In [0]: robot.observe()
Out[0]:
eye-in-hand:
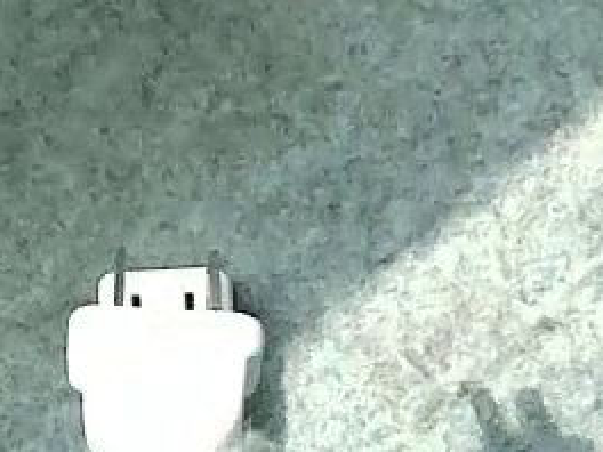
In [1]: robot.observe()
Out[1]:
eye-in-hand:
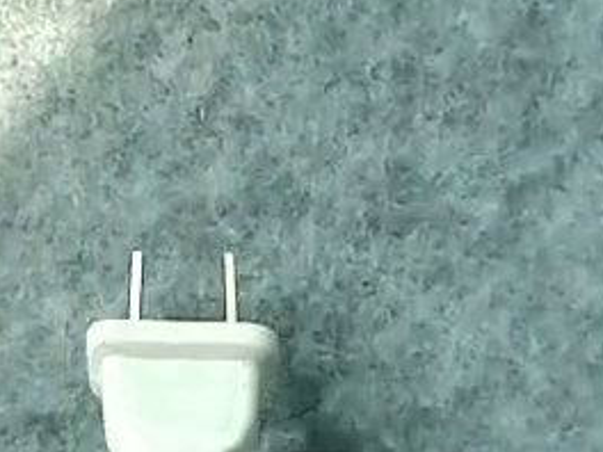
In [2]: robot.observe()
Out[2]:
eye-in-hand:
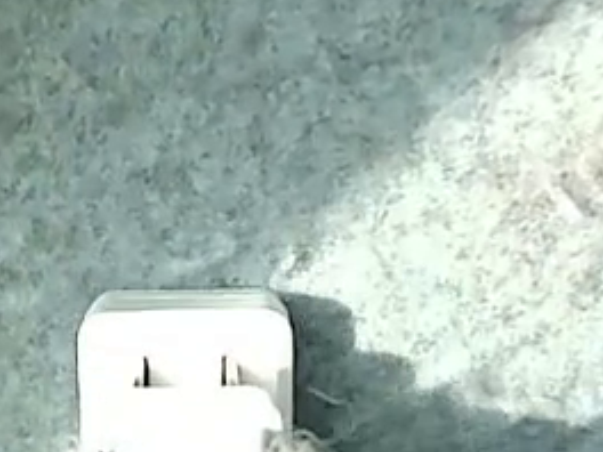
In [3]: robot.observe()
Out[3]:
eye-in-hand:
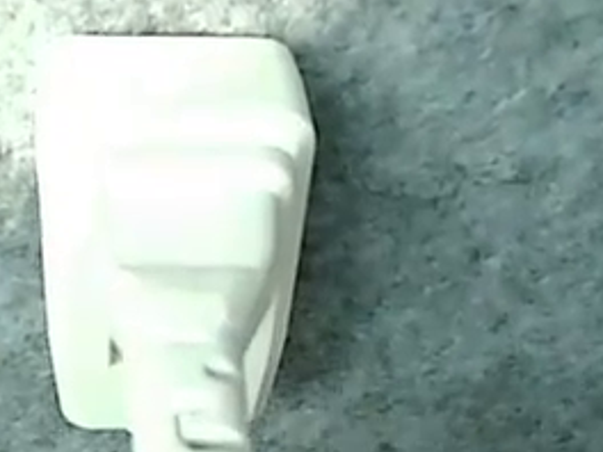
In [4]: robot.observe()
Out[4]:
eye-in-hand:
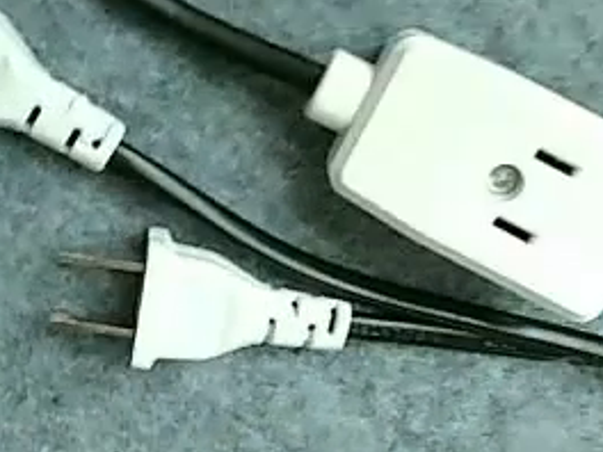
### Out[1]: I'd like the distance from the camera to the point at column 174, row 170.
Depth: 16.4 centimeters.

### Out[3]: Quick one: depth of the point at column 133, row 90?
About 10.9 centimeters from the camera.

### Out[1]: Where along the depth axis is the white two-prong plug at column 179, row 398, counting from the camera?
It's about 12.6 centimeters away.

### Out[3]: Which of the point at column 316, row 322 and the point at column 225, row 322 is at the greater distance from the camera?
The point at column 316, row 322 is further.

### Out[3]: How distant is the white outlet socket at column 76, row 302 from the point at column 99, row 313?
0.3 centimeters

